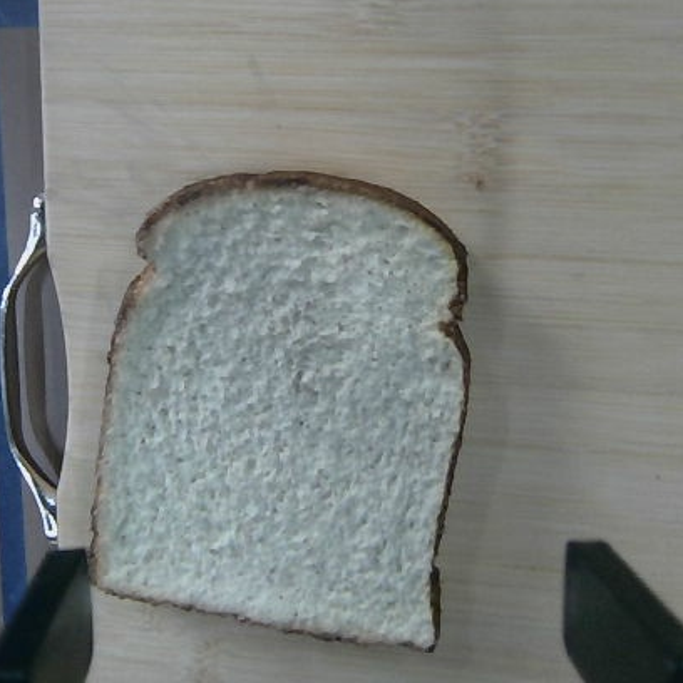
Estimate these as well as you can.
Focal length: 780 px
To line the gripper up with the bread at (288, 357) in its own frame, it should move 0.6 centimeters left and 3.2 centimeters up.
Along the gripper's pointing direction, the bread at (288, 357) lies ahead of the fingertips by 5.6 centimeters.
